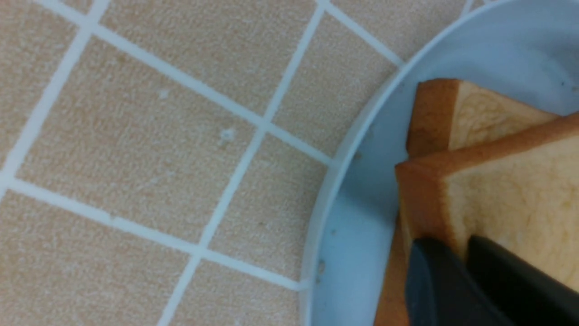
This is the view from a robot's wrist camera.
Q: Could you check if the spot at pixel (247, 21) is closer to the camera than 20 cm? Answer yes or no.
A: yes
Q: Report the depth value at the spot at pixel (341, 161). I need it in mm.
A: About 118 mm.
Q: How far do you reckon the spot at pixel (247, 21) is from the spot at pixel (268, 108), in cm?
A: About 2.4 cm.
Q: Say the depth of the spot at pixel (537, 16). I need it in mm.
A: 136 mm or so.
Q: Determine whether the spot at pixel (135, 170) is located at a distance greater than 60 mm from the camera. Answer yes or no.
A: yes
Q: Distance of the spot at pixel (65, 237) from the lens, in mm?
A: It's about 97 mm away.
